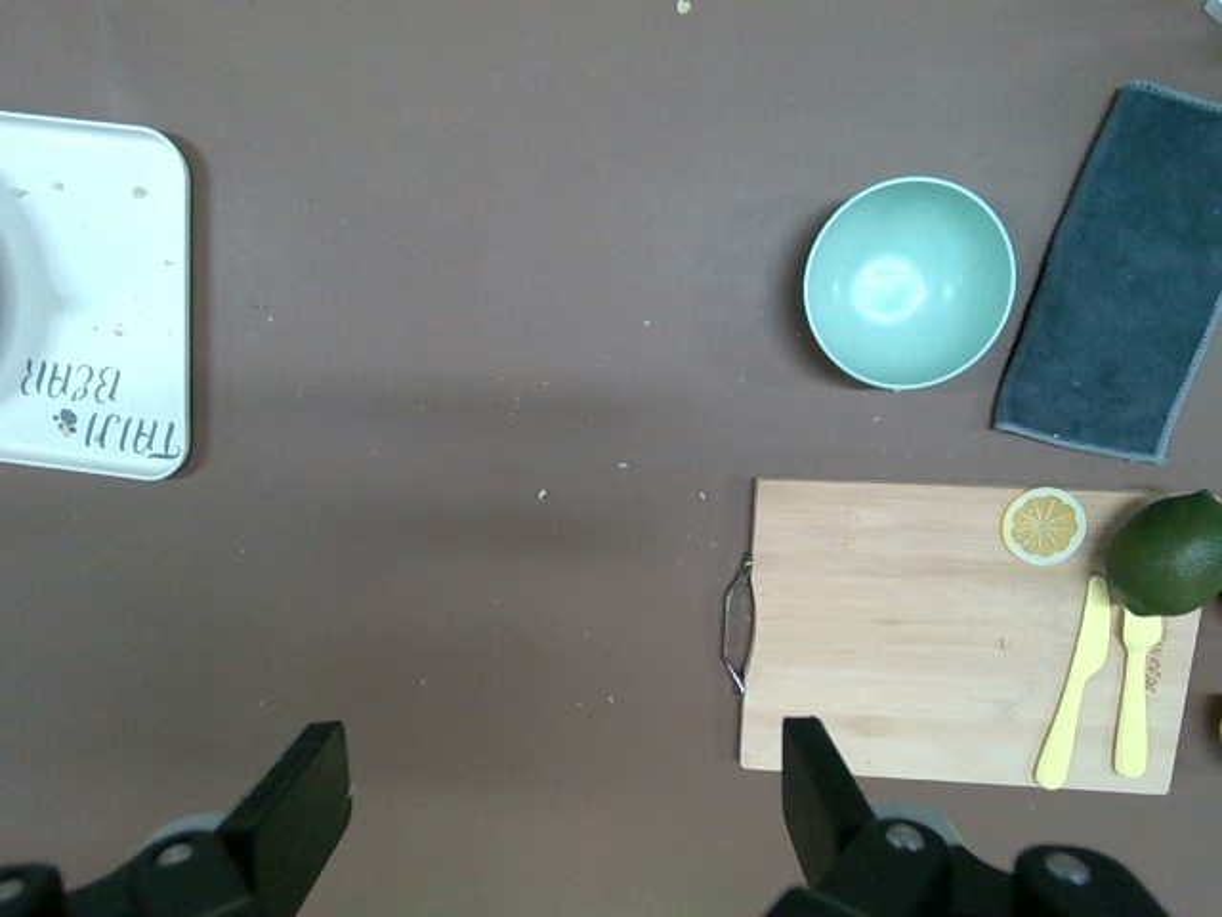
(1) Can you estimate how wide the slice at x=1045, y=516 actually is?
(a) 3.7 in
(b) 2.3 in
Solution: b
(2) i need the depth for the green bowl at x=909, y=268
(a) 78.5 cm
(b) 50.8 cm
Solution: b
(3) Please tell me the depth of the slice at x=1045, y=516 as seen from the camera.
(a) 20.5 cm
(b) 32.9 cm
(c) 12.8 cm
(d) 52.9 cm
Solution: d
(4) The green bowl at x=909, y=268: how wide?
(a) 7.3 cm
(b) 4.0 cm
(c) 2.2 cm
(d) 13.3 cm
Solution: d
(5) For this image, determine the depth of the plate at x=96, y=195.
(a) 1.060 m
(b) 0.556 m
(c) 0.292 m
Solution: b
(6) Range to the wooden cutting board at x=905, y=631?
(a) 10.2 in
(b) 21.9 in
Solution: b
